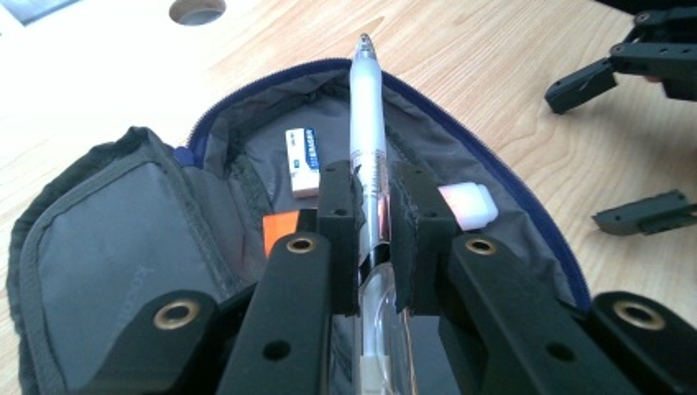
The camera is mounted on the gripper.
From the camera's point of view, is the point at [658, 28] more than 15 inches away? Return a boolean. False
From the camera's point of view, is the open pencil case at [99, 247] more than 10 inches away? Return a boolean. False
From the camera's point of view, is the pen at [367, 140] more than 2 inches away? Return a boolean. True
